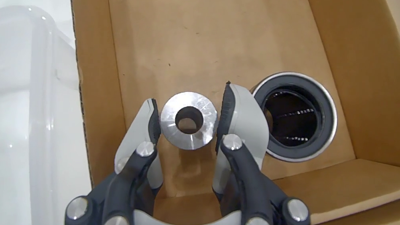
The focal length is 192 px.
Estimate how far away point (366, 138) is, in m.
0.15
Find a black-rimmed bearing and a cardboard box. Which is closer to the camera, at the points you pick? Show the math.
Black-rimmed bearing: pixel (294, 153), depth ≈ 10.3 cm
Cardboard box: pixel (203, 9), depth ≈ 19.1 cm
Comparison: 10.3 < 19.1
Answer: black-rimmed bearing
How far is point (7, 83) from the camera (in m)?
0.17
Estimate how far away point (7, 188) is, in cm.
17.7
